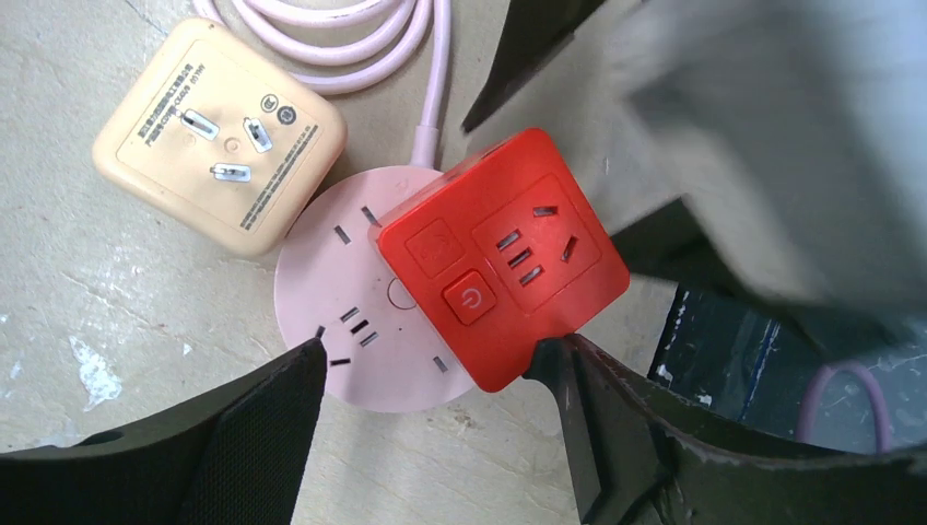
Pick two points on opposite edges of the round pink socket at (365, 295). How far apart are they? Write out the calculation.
Actual span: about 8.2 cm
Opposite edges: (347, 179), (384, 411)
Apparent span = sqrt((384 - 347)^2 + (411 - 179)^2) = 235 px
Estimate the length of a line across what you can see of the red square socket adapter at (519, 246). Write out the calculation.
Actual span: about 5.7 cm
Opposite edges: (425, 314), (586, 199)
Apparent span = sqrt((586 - 425)^2 + (314 - 199)^2) = 198 px
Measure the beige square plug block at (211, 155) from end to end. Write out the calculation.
Actual span: about 5.5 cm
Opposite edges: (170, 215), (275, 66)
Apparent span = sqrt((275 - 170)^2 + (215 - 66)^2) = 182 px
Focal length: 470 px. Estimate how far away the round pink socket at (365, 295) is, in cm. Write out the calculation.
Depth = focal length * actual span / apparent span = 470 * 8.2 / 235 = 16.4 cm
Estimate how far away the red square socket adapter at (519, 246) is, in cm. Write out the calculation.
Depth = focal length * actual span / apparent span = 470 * 5.7 / 198 = 13.5 cm
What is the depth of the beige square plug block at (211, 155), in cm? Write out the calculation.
Depth = focal length * actual span / apparent span = 470 * 5.5 / 182 = 14.2 cm
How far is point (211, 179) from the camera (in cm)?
14.1
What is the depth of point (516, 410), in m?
0.24
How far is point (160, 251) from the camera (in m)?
0.19
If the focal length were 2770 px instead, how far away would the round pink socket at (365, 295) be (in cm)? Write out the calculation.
Depth = focal length * actual span / apparent span = 2770 * 8.2 / 235 = 96.7 cm
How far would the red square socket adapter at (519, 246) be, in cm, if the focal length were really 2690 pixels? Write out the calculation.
Depth = focal length * actual span / apparent span = 2690 * 5.7 / 198 = 77.4 cm
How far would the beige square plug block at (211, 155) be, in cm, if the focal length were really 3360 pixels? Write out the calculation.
Depth = focal length * actual span / apparent span = 3360 * 5.5 / 182 = 101.5 cm
